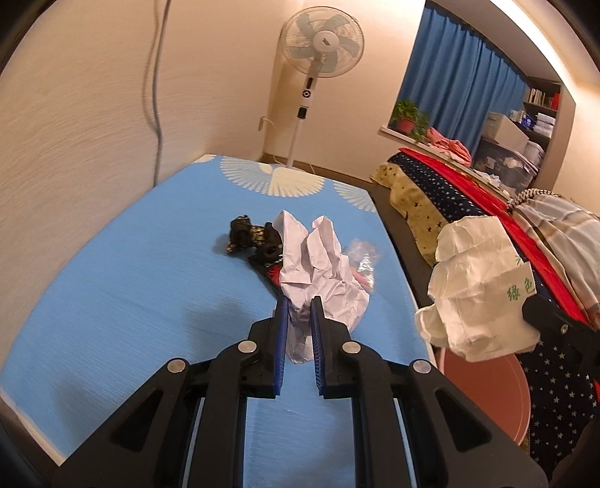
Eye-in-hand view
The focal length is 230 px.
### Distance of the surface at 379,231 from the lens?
The surface at 379,231 sits about 42.8 centimetres away.

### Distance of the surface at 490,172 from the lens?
The surface at 490,172 sits about 166.6 centimetres away.

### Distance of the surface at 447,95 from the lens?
The surface at 447,95 sits about 158.8 centimetres away.

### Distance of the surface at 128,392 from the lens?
The surface at 128,392 sits about 12.2 centimetres away.

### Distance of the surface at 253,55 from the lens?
The surface at 253,55 sits about 60.5 centimetres away.

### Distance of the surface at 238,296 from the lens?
The surface at 238,296 sits about 24.4 centimetres away.

